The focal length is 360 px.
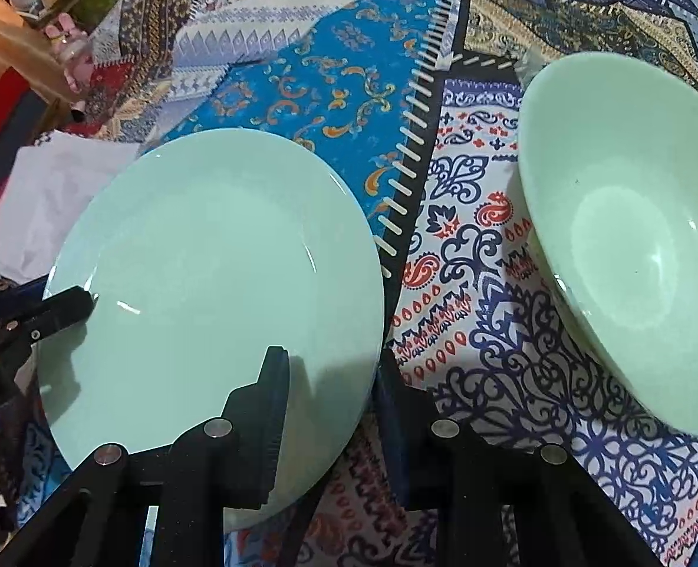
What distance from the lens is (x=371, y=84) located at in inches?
7.36

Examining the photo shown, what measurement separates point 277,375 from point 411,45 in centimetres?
20.8

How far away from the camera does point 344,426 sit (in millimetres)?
111

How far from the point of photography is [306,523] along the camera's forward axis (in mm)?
114

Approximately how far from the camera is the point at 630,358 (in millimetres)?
104

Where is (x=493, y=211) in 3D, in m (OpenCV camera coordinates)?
(0.059, -0.028, 0.137)

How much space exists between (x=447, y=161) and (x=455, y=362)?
90 millimetres

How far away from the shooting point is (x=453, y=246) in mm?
140

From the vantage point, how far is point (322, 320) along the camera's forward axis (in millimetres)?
128

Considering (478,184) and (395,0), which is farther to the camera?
(395,0)

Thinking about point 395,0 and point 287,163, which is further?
point 395,0

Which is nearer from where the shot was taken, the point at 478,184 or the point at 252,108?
the point at 478,184

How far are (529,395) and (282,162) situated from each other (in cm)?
13.2

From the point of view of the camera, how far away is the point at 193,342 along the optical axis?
143 millimetres

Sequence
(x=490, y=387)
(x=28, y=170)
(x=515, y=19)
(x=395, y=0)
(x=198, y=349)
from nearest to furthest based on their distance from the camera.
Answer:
(x=490, y=387) → (x=198, y=349) → (x=515, y=19) → (x=395, y=0) → (x=28, y=170)

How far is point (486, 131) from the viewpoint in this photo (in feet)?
0.502

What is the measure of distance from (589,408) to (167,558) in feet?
0.421

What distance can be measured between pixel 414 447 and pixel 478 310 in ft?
0.223

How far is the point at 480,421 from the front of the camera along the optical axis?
0.363 ft

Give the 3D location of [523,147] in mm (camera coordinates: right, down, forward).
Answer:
(51, -39, 91)

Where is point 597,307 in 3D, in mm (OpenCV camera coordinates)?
(95, 10, 115)

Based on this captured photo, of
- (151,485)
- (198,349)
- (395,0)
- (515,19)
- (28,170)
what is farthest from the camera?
(28,170)

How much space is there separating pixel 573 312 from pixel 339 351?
0.075m
